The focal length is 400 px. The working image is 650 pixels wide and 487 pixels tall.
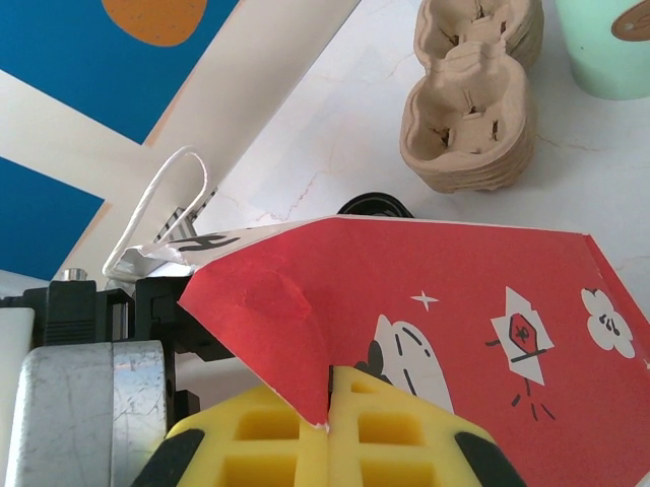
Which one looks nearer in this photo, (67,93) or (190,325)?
(190,325)

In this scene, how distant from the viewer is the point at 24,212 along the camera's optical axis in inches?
26.33

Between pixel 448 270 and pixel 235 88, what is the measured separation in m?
0.667

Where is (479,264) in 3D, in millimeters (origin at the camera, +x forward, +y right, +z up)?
(169, 67, -9)

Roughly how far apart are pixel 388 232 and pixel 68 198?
2.359 ft

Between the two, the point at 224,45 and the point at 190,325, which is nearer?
the point at 190,325

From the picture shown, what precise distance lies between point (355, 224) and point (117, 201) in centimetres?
71.5

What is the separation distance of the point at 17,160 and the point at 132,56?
0.800 ft

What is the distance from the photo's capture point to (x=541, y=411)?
0.150 m

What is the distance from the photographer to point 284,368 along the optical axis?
7.6 cm

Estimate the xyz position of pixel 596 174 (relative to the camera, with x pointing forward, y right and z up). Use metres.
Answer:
(0.337, 0.233, 0.059)

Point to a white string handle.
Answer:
(148,196)

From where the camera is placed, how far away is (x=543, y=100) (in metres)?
0.389

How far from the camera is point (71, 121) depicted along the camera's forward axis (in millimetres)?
623

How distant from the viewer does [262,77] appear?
733 mm

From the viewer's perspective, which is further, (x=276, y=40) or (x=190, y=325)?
(x=276, y=40)

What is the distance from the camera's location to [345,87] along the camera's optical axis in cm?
59.5

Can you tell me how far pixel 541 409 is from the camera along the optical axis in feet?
0.494
